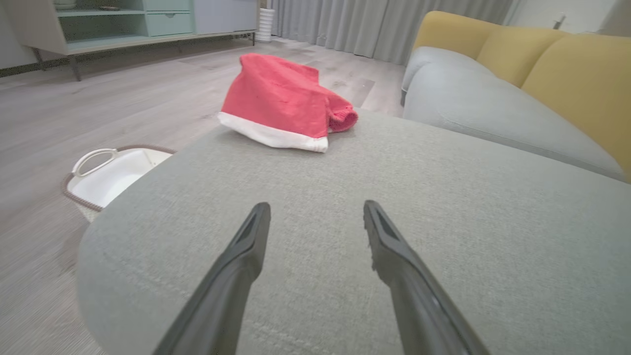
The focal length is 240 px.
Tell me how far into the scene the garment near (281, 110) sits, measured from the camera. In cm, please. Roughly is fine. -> 30 centimetres, roughly.
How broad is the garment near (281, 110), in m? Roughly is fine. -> 0.18 metres or so.
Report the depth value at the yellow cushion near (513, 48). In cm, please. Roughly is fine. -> 162 centimetres.
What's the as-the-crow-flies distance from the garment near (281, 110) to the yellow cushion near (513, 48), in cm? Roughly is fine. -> Straight line: 214 centimetres.
